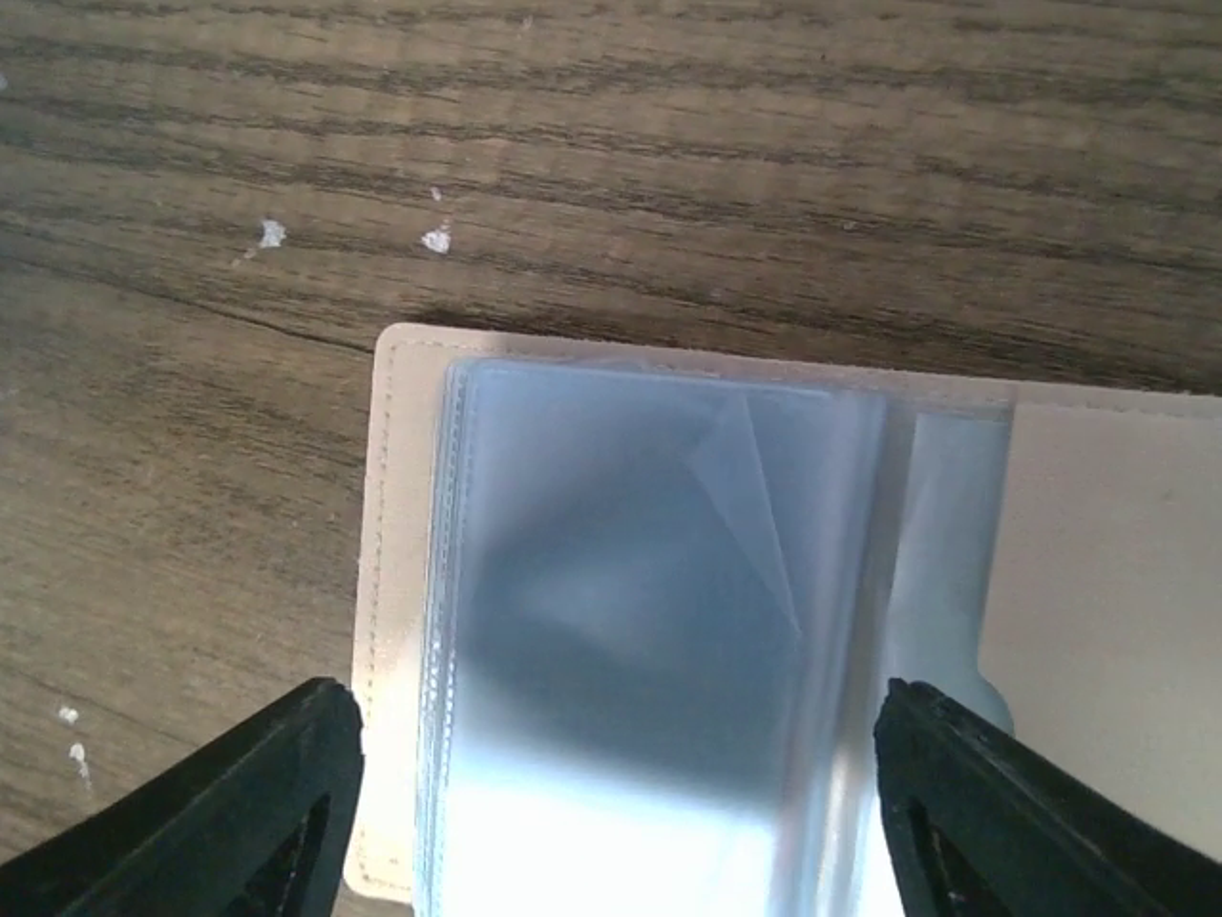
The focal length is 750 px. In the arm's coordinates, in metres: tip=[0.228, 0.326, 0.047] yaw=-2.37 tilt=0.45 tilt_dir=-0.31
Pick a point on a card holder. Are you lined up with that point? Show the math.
Card holder: at (669, 612)
Spot straight below the gripper: (642, 686)
Offset right in the image ≈ 0.004 m
Offset up in the image ≈ 0.011 m
Image right, in the arm's axes = (cos(yaw), sin(yaw)) = (cos(-2.37), sin(-2.37)) = (-0.717, -0.697)
Image up, in the arm's axes = (-sin(yaw), cos(yaw)) = (0.697, -0.717)
Move = offset right * image right + offset up * image up = 0.004 * (-0.717, -0.697) + 0.011 * (0.697, -0.717) = (0.005, -0.011) m
New position = tip + move = (0.228, 0.326) + (0.005, -0.011) = (0.233, 0.315) m
Distance to move = sqrt(0.005^2 + (-0.011)^2) = 0.012 m
Lined up (within 0.02 m)? 0.012 < 0.02, so yes
